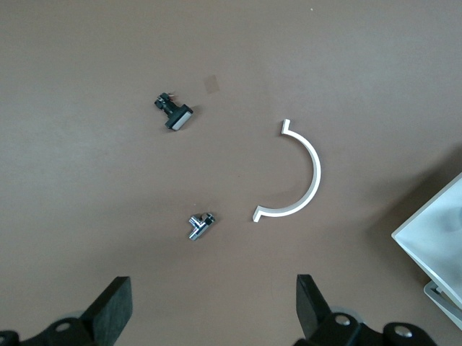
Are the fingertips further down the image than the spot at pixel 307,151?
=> yes
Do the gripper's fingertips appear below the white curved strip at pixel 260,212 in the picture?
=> yes
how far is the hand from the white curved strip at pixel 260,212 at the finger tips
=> 362 millimeters
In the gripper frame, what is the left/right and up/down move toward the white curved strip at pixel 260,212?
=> 61 millimeters right, 36 millimeters down
